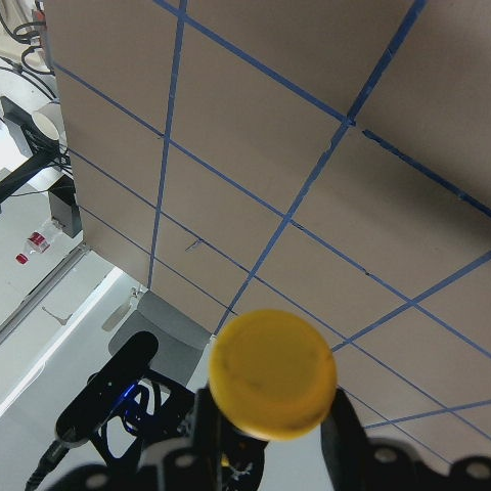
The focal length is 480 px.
Q1. What's the straight-line gap from fingertip to the yellow button at pixel (271, 362)?
A1. About 1.0 inches

